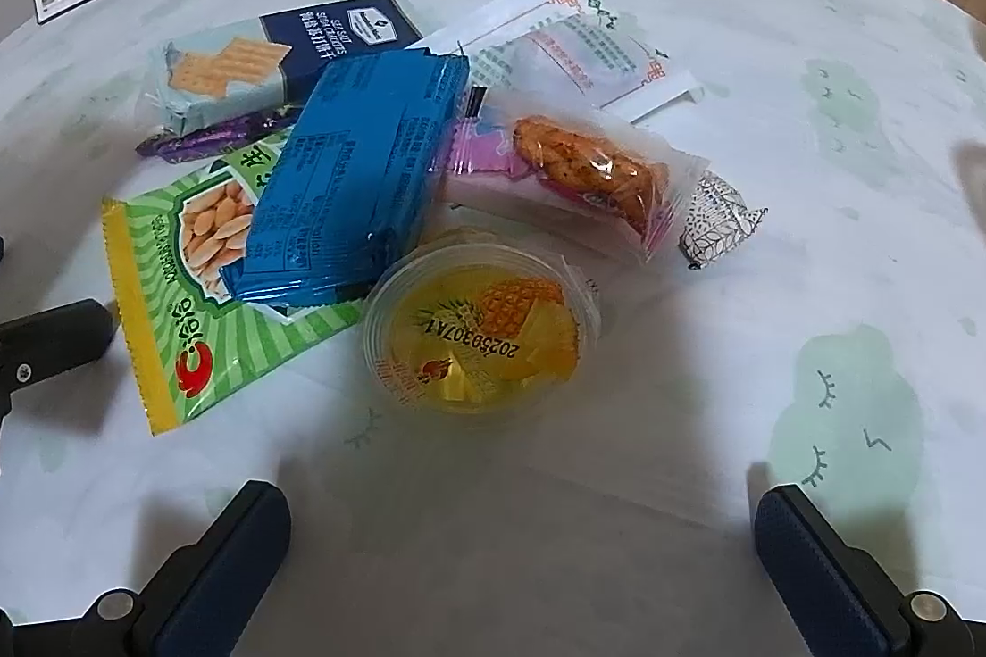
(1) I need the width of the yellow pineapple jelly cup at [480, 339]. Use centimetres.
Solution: Around 4.7 centimetres
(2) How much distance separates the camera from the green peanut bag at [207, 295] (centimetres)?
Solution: Around 12.8 centimetres
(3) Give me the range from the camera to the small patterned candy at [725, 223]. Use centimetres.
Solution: Around 14.4 centimetres
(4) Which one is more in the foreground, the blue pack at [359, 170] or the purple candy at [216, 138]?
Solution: The blue pack
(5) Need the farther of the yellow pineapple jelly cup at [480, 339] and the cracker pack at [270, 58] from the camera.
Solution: The cracker pack
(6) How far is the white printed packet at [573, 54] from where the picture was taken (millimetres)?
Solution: Around 178 millimetres
